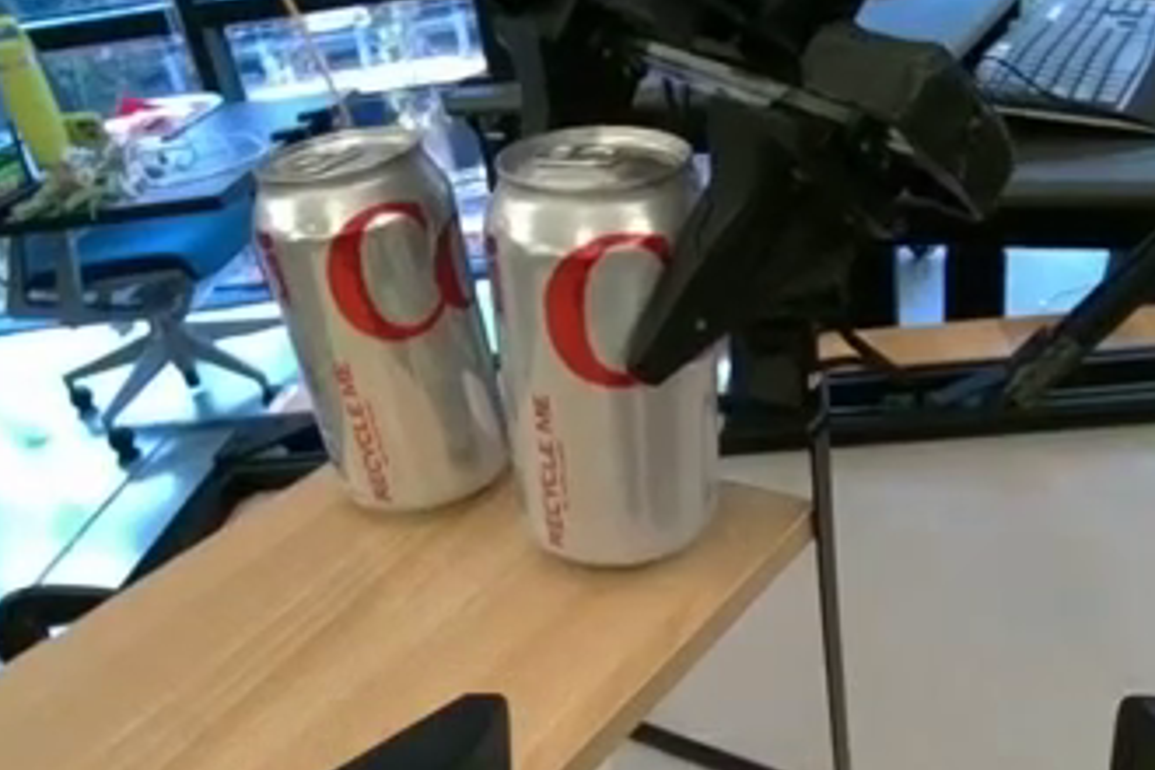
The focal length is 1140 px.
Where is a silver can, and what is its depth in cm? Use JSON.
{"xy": [603, 344], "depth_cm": 30.9}
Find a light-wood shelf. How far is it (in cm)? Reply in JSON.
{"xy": [173, 722], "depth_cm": 32.7}
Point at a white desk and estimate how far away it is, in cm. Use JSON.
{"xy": [1121, 582], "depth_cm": 56.8}
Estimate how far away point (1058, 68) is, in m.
1.023
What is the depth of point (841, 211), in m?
0.297
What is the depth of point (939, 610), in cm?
56.7
